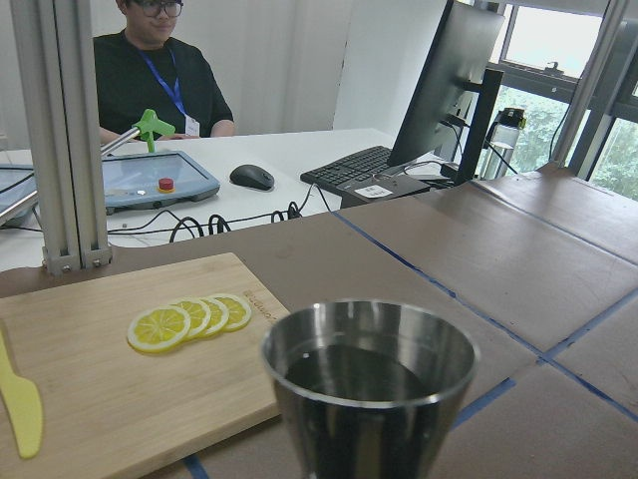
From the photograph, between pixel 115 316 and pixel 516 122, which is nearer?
pixel 115 316

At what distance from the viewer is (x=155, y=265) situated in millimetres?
563

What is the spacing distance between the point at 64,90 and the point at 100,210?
13.2 centimetres

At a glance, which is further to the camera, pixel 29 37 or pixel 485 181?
pixel 485 181

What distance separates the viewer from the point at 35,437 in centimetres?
33.1

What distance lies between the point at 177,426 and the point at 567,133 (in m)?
1.180

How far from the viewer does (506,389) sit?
1.572 ft

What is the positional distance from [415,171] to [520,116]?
311mm

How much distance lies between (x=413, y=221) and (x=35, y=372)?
23.94 inches

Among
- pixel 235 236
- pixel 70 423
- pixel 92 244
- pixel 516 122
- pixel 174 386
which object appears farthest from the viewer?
pixel 516 122

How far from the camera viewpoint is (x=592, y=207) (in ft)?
3.404

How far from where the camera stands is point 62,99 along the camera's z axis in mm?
442

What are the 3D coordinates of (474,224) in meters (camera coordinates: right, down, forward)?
(0.282, -0.033, 0.846)

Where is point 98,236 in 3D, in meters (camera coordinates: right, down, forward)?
(-0.251, -0.007, 0.526)

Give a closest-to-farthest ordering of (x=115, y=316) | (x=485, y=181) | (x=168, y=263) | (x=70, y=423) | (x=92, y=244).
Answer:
(x=70, y=423), (x=115, y=316), (x=92, y=244), (x=168, y=263), (x=485, y=181)

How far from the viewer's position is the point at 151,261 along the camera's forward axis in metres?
0.567

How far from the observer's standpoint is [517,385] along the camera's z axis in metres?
0.488

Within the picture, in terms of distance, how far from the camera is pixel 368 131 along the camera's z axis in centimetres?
169.4

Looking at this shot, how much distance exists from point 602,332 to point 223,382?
19.38 inches

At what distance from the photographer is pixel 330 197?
1114 mm

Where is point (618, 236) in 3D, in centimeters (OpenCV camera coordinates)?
(58.8, -1.2, 90.9)

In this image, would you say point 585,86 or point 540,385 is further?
point 585,86

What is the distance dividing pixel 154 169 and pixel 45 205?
0.557 meters
